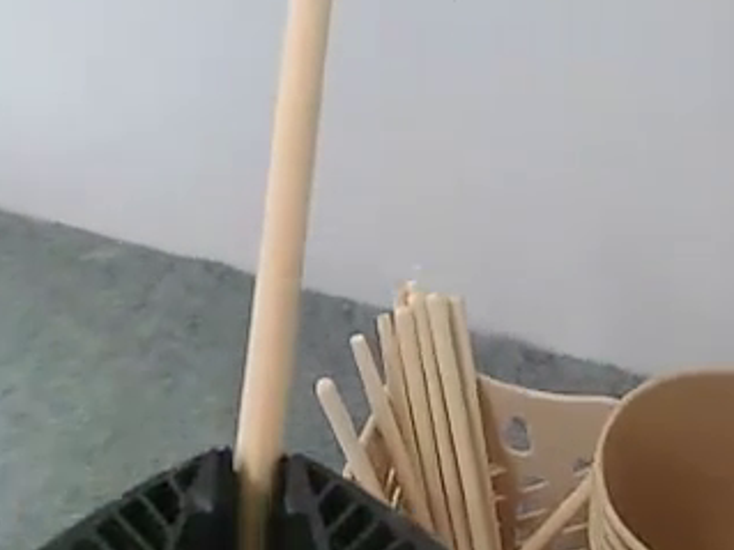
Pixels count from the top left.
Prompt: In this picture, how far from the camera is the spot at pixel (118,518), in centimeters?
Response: 11.0 cm, roughly.

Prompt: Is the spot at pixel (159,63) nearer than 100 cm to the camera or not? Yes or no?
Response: yes

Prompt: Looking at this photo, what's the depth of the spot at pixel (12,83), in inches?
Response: Looks like 23.3 in.

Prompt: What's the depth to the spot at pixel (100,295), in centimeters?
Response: It's roughly 60.0 cm from the lens.

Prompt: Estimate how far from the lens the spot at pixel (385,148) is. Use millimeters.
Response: Its depth is about 523 mm.

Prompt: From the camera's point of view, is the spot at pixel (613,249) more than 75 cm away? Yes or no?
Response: no

